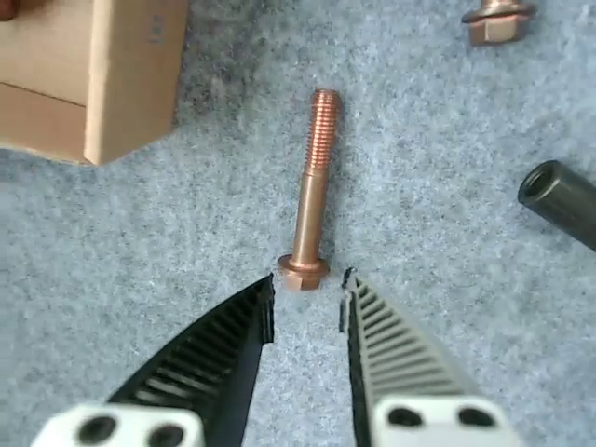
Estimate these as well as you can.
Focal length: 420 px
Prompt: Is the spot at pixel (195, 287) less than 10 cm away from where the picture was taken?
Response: nope

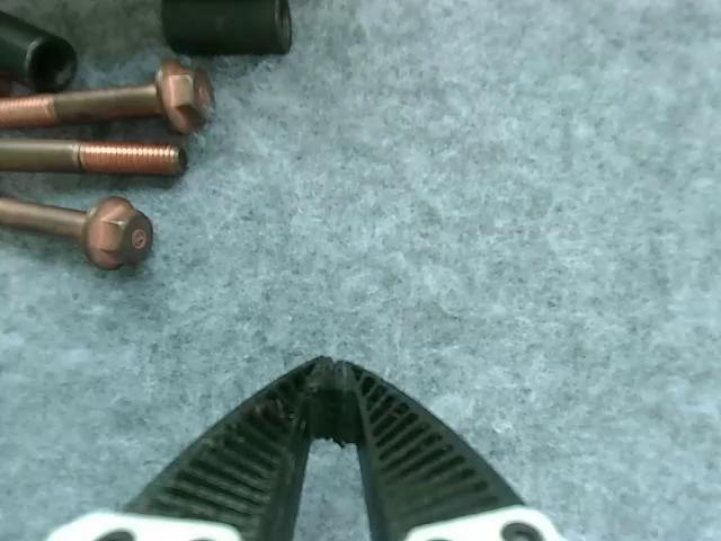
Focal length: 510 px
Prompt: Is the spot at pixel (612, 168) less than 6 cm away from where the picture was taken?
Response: nope

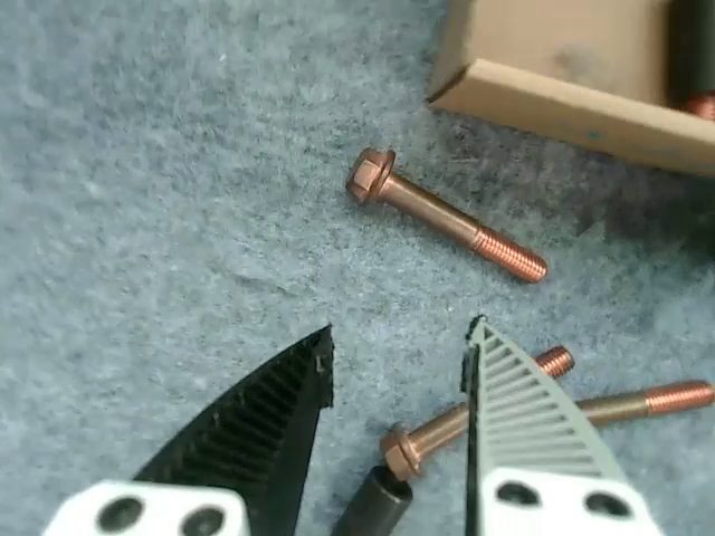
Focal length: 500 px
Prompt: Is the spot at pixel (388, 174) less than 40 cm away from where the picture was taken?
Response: yep

